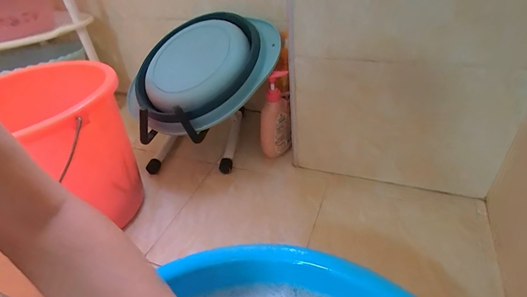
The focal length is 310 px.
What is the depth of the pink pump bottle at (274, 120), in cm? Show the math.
Opposite edges: (275, 70), (275, 157)
Physical size ≈ 21.8 cm
Apparent size = 157 - 70 = 87 px
Depth = focal length * physical size / apparent size = 310 * 21.8 / 87 = 77.7 cm
